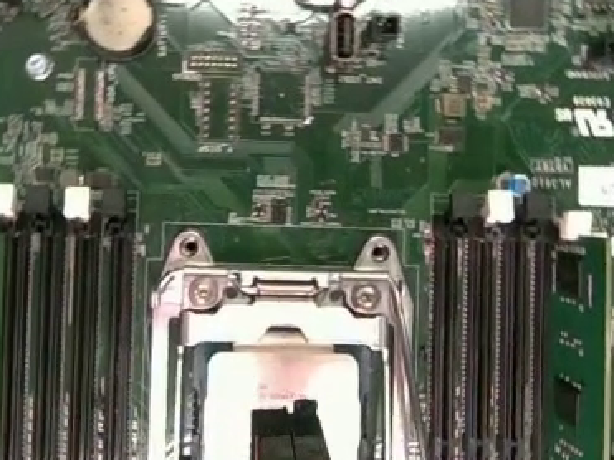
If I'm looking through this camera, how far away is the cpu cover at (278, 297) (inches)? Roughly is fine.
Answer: 7
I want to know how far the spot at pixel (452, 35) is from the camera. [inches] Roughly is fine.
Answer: 8
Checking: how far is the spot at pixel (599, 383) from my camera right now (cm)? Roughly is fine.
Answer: 17
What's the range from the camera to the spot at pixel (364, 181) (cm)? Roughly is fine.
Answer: 20
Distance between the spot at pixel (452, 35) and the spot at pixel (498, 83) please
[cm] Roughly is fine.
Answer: 2
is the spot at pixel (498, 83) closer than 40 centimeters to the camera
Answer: yep
